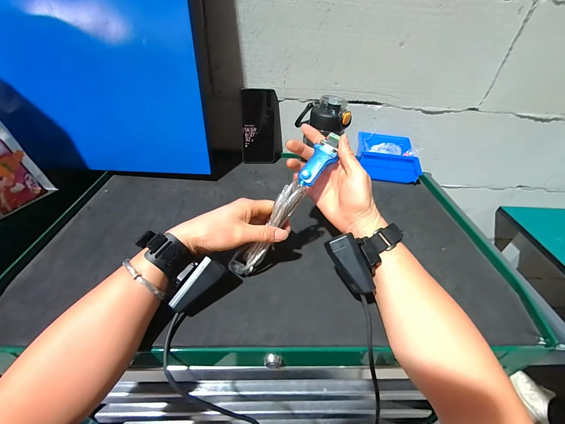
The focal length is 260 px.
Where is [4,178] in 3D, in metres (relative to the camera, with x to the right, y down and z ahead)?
(-0.420, -0.050, 0.385)

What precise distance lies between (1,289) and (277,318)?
0.35 m

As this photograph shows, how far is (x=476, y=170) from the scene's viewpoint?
68.8cm

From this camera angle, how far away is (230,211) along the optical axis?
0.31 m

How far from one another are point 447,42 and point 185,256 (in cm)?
62.3

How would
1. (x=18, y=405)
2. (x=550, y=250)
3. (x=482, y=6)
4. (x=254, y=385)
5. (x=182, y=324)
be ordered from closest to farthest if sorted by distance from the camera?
1. (x=18, y=405)
2. (x=182, y=324)
3. (x=254, y=385)
4. (x=482, y=6)
5. (x=550, y=250)

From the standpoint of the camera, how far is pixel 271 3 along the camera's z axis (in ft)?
1.52

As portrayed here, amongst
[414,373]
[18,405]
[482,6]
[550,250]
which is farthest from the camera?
[550,250]

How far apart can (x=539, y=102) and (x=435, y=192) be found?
32.9 centimetres

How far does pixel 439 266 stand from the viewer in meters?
0.40

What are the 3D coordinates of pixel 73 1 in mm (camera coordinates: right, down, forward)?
(-544, -548, 665)

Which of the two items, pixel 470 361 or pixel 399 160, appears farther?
pixel 399 160

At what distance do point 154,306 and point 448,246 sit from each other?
1.457 ft

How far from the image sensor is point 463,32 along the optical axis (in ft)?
1.63

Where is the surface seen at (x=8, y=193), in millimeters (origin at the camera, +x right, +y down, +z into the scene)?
(-424, -29, 395)

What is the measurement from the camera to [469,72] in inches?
21.35

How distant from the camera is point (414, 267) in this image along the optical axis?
0.29 metres

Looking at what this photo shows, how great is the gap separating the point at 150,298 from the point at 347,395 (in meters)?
0.33

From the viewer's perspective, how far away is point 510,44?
1.684 feet

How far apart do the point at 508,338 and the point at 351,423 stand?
38.1 cm

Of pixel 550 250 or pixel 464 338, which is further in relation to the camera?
pixel 550 250

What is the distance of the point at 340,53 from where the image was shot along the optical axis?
1.692 feet

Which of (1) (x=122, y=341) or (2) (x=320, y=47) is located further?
(2) (x=320, y=47)
